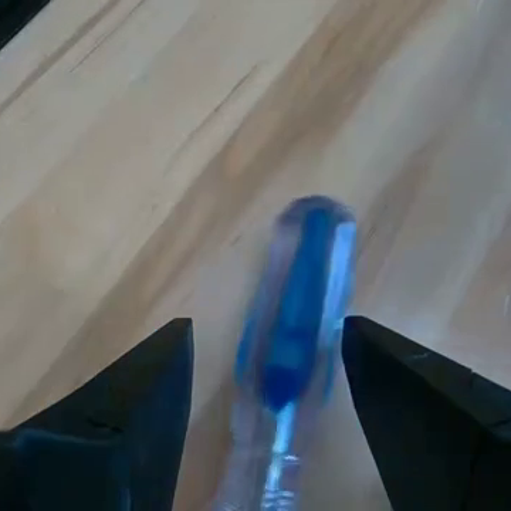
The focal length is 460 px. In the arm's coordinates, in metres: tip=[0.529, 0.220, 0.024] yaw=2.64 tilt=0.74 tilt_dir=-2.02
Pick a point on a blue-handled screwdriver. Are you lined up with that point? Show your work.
Blue-handled screwdriver: pixel (294, 305)
Where the gripper would land if it went straight down: (270, 349)
Error right in the image ≈ 0.007 m
Error up in the image ≈ 0.013 m
Image right, in the arm's axes = (cos(yaw), sin(yaw)) = (cos(2.64), sin(2.64)) = (-0.877, 0.481)
Image up, in the arm's axes = (-sin(yaw), cos(yaw)) = (-0.481, -0.877)
Move = error right × image right + error up × image up = 0.007 × (-0.877, 0.481) + 0.013 × (-0.481, -0.877) = (-0.012, -0.008) m
New position = tip + move = (0.529, 0.220) + (-0.012, -0.008) = (0.517, 0.212) m
Distance to move = √((-0.012)² + (-0.008)²) = 0.014 m
Lined up (within 0.02 m)? 0.014 < 0.02, so yes
